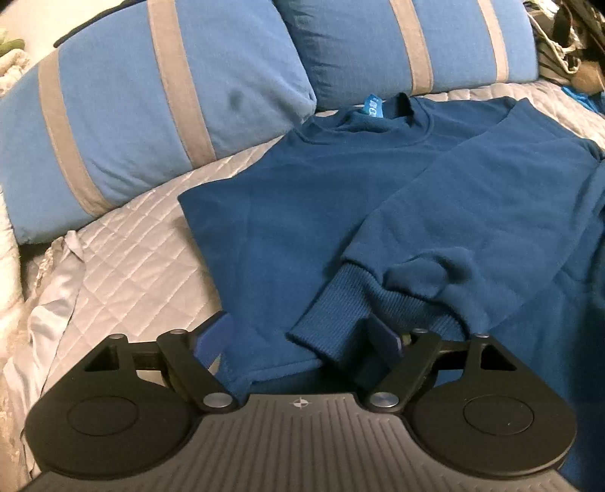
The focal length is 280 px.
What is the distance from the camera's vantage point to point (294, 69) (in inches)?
14.09

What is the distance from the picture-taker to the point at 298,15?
32.1 centimetres

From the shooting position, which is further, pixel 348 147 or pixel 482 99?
pixel 482 99

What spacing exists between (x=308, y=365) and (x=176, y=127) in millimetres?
365

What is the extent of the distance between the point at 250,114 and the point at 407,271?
33.1cm

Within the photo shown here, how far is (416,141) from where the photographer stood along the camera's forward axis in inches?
11.49

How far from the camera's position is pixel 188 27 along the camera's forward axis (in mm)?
288

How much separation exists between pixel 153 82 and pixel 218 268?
0.308m

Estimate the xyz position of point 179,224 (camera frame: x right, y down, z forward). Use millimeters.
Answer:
(-149, -35, 323)

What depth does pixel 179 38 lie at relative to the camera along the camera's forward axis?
291 mm

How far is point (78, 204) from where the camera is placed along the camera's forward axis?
0.346 meters

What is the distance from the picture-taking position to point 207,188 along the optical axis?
0.914ft

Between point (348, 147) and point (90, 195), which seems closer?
point (348, 147)

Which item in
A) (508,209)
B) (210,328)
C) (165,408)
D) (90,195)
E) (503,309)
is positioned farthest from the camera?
(90,195)

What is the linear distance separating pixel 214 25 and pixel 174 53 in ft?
0.235

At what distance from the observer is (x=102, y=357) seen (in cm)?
7.3

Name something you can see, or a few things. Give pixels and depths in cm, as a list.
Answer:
- light blue neck tag (373, 106): 33.3 cm
- dark blue sweatshirt (324, 197): 23.3 cm

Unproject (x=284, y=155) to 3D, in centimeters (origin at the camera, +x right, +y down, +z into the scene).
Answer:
(-1.8, -11.7, 32.4)
